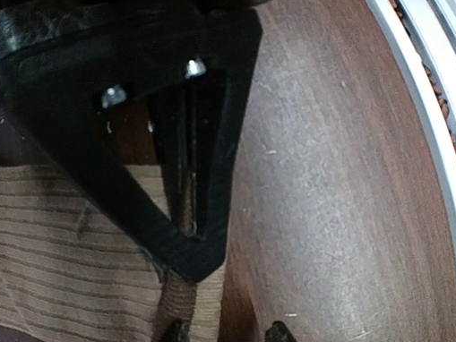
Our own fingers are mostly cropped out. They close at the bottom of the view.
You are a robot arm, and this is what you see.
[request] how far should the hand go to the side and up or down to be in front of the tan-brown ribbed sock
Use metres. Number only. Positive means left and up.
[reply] [0.087, 0.011]
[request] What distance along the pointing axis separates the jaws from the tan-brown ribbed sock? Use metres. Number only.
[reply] 0.021
